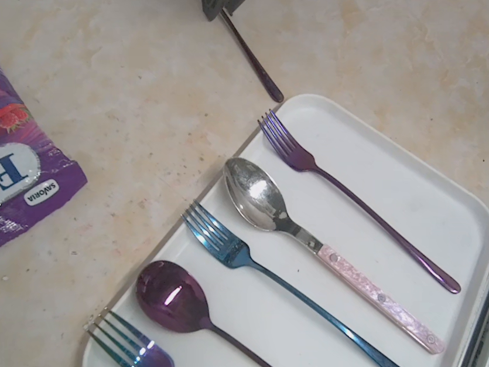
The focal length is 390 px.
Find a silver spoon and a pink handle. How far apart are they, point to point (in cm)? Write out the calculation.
Silver spoon: pixel (255, 194), depth ≈ 30.0 cm
Pink handle: pixel (383, 302), depth ≈ 29.5 cm
Gap in the image plane ≈ 12.2 cm
Depth gap = 30.0 − 29.5 = 0.5 cm
Straight-line distance = √(gap in the image plane² + depth gap²) = √(12.2² + 0.5²) = 12.2 cm
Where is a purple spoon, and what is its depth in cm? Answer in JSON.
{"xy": [168, 292], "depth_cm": 24.8}
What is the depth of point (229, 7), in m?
0.39
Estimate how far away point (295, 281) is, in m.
0.29
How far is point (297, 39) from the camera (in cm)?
40.5
